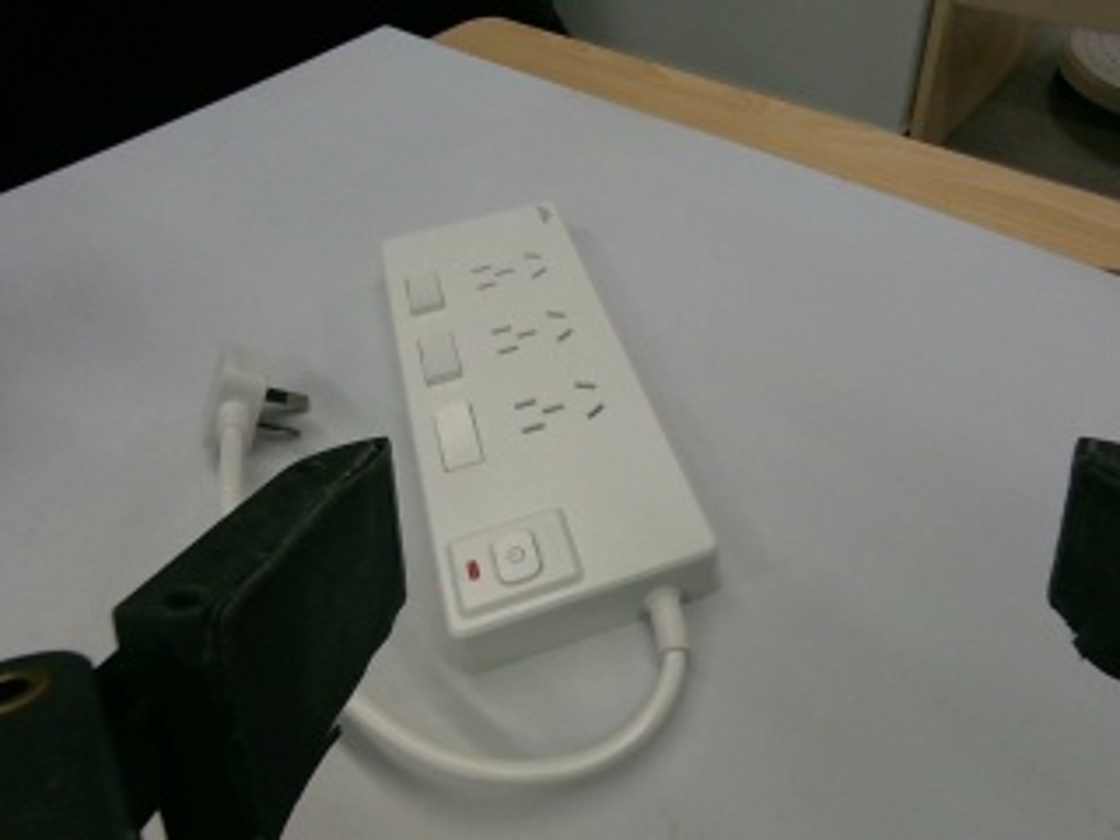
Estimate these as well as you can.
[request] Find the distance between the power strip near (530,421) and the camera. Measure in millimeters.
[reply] 273 millimeters.
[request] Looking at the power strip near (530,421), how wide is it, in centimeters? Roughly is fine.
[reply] 8 centimeters.
